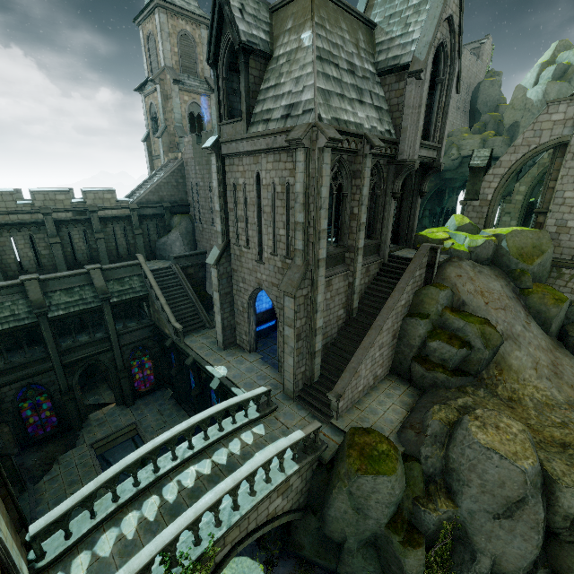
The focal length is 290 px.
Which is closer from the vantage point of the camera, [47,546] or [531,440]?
[47,546]

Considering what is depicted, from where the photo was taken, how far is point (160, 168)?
27750mm

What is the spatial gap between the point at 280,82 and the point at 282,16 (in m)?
3.76

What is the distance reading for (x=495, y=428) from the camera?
1032cm

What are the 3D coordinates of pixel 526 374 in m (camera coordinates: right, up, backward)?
(11.91, -4.36, -14.30)

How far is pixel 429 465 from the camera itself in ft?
37.7

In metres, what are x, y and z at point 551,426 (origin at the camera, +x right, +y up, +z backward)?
(10.62, -5.61, -11.54)

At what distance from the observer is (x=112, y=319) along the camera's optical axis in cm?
2080

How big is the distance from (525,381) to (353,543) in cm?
1105

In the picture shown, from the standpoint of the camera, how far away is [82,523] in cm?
908

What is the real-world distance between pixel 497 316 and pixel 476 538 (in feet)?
33.5

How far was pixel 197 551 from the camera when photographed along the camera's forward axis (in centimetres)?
816

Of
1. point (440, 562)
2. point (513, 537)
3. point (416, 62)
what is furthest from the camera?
point (416, 62)

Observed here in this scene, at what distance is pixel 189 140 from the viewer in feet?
80.8

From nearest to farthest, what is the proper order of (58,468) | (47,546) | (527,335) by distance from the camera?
(47,546), (527,335), (58,468)

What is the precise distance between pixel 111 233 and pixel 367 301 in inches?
827

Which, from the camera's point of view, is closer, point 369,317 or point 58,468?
point 369,317

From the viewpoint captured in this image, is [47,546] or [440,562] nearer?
[47,546]

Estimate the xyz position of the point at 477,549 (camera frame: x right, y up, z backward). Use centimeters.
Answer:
(696, -958, -1048)

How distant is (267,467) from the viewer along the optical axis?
390 inches

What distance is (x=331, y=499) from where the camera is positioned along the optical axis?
36.3ft

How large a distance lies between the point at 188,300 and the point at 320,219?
15.2m

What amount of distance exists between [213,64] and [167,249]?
53.0 ft
